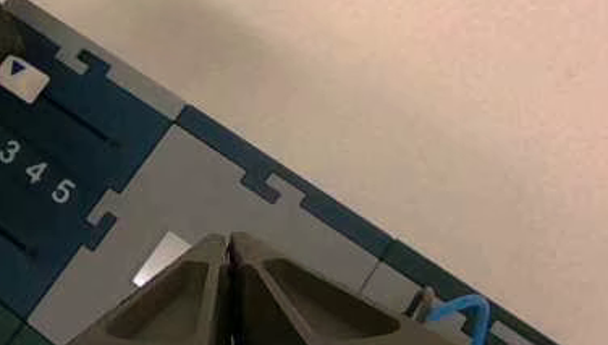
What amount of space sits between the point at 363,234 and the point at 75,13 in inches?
8.78

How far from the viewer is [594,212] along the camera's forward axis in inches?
14.48

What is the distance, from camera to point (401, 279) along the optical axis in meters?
0.267

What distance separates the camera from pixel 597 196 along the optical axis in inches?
14.56

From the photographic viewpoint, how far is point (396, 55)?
38.6 centimetres

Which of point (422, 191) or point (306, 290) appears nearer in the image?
point (306, 290)

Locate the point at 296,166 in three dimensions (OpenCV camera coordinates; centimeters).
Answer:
(-0.5, -0.4, 36.5)

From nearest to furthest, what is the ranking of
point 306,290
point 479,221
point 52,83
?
point 306,290 → point 52,83 → point 479,221

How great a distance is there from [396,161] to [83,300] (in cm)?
18.1

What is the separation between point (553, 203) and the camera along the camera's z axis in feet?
1.207

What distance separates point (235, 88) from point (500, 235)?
0.154m

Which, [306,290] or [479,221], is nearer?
[306,290]

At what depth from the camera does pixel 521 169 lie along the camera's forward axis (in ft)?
1.219

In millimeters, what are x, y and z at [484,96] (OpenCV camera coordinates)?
(93, -41, 382)

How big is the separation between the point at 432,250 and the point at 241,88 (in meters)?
0.129

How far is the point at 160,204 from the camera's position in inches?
10.65

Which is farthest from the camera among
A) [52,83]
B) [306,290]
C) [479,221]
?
[479,221]

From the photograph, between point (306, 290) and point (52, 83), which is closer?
point (306, 290)

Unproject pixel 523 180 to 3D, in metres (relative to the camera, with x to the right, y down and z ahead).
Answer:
(0.108, 0.004, 0.370)

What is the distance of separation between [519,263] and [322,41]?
15.2cm

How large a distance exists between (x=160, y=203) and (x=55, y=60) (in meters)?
0.079

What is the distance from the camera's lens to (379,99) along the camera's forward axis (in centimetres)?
37.8

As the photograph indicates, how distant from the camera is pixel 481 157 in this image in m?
0.372
